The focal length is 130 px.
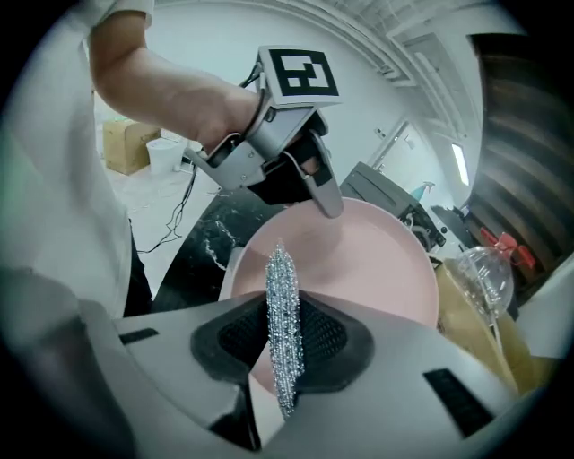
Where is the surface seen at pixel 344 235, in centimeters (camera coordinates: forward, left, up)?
(18.4, -8.1, -1.4)

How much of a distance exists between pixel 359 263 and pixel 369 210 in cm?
7.5

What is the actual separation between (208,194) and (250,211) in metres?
1.563

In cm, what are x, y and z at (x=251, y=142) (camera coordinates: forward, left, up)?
(10.1, 3.0, 6.9)

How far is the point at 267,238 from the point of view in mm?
156

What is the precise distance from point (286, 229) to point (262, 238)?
34mm

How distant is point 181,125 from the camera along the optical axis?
9.2 cm

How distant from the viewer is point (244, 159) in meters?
0.112

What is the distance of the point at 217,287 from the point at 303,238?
156 millimetres

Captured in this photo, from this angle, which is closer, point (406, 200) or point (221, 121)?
point (221, 121)

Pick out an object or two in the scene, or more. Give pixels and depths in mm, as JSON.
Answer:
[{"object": "scrubber", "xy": [282, 297], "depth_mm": 83}]

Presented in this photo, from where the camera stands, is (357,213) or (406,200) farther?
(406,200)

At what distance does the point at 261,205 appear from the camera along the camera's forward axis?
15.83 inches

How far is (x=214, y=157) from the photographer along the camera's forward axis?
112mm

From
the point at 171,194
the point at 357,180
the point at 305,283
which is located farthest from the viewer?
the point at 171,194

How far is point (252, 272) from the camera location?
14.5 centimetres

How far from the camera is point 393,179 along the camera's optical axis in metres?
2.069

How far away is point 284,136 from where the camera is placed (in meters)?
0.092
